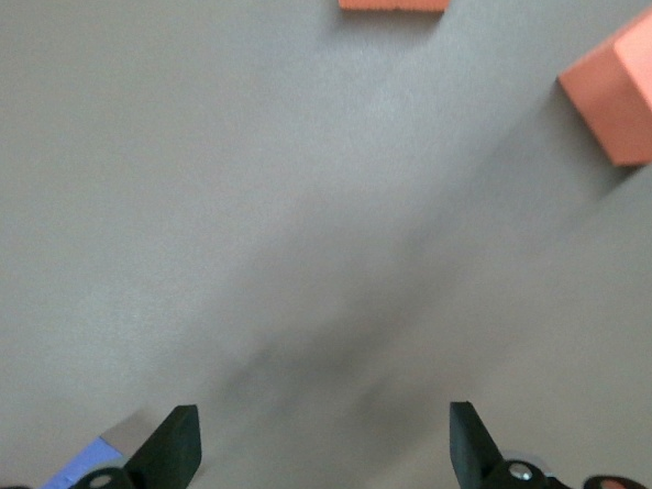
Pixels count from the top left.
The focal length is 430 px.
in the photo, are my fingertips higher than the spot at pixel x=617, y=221 No.
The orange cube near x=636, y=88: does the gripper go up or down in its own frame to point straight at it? Up.
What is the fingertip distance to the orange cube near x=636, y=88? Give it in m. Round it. 0.19 m.
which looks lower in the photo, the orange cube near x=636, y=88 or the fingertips The fingertips.
